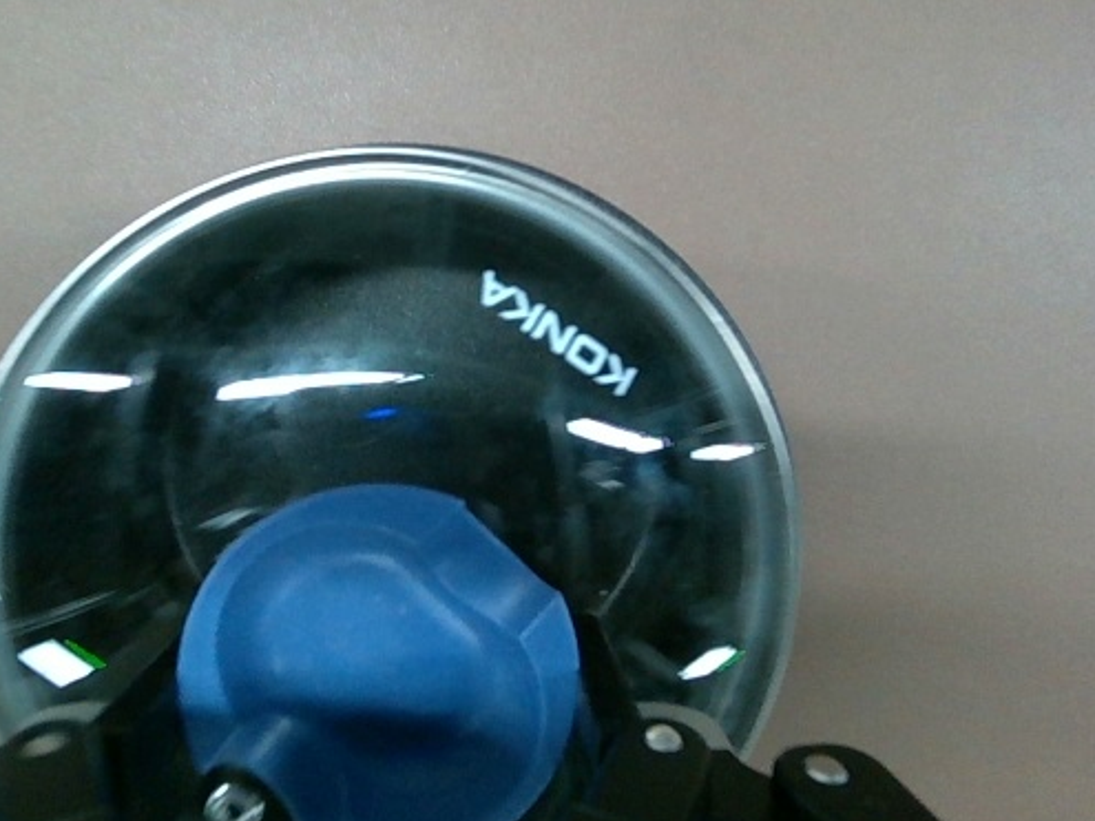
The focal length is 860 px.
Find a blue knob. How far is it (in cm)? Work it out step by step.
Position in the image: (379, 662)
Edge pixels: (272, 795), (504, 545)
Size in pixels = √((504 - 272)² + (795 - 545)²) = 341 px
Actual size ≈ 4.6 cm
Depth = focal length × actual size / size in pixels = 860 × 4.6 / 341 = 11.6 cm
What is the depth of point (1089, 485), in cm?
26.7
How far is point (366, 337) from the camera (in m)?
0.174
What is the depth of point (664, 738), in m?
0.113
